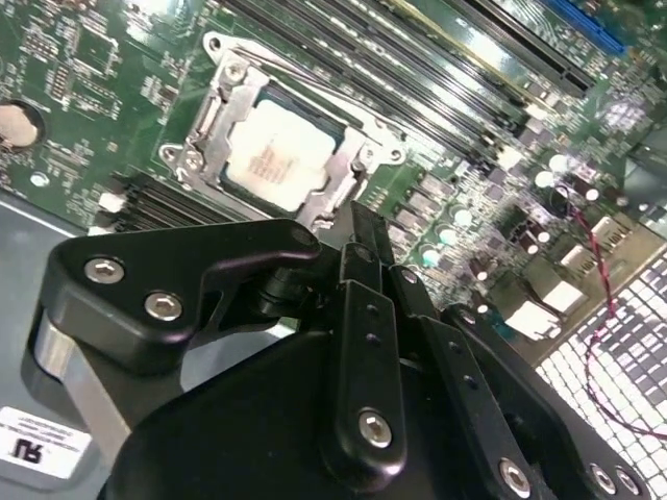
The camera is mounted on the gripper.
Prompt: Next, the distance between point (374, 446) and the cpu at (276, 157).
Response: ~0.155 m

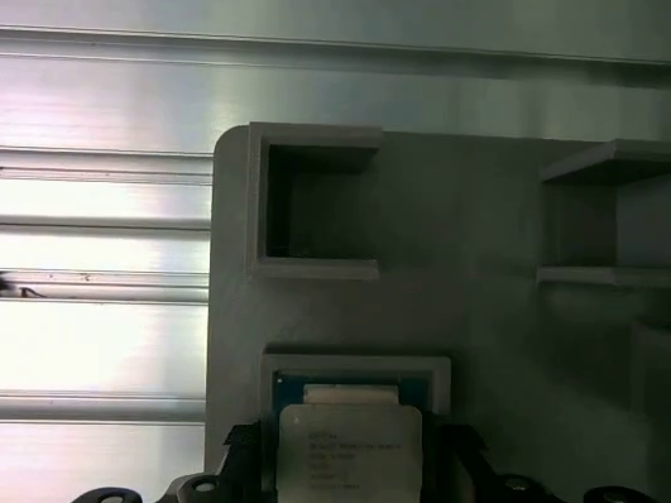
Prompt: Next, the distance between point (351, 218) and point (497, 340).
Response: ~0.063 m

